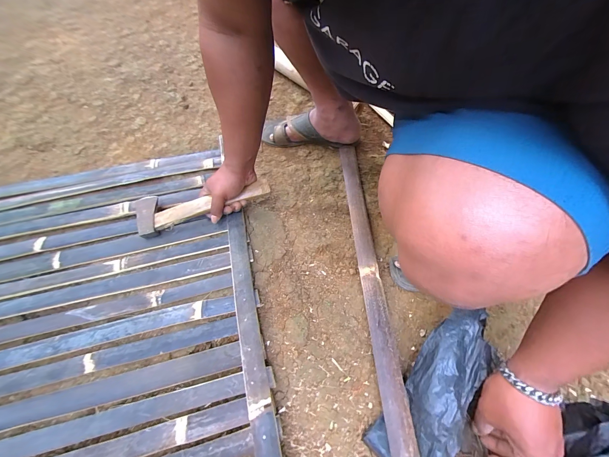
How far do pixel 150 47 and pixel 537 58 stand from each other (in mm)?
1237

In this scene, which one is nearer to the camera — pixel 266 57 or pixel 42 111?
pixel 266 57

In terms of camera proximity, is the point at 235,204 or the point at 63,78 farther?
the point at 63,78

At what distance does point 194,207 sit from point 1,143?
596 mm

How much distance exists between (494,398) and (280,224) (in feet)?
1.431

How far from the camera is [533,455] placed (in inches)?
11.63

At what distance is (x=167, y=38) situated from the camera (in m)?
1.015

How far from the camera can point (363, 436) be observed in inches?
14.39

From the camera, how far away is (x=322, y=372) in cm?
41.0

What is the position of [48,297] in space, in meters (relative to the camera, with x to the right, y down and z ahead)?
(-0.459, 0.124, 0.468)

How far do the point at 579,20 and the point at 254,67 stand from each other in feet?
1.133

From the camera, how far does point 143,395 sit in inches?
15.28

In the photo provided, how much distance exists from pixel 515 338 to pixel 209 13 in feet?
2.217

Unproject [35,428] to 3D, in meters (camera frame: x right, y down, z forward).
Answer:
(-0.379, 0.281, 0.367)

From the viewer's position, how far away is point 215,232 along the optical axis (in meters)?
0.539

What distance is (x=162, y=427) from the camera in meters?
0.355

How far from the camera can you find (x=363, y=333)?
1.462 feet

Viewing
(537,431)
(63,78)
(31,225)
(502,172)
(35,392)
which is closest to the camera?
(502,172)

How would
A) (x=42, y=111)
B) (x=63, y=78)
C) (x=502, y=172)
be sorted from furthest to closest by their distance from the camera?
1. (x=63, y=78)
2. (x=42, y=111)
3. (x=502, y=172)

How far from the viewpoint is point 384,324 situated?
429 mm

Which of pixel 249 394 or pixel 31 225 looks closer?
pixel 249 394

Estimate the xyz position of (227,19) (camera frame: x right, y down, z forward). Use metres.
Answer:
(-0.093, -0.253, 0.316)

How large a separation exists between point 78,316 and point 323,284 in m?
0.426
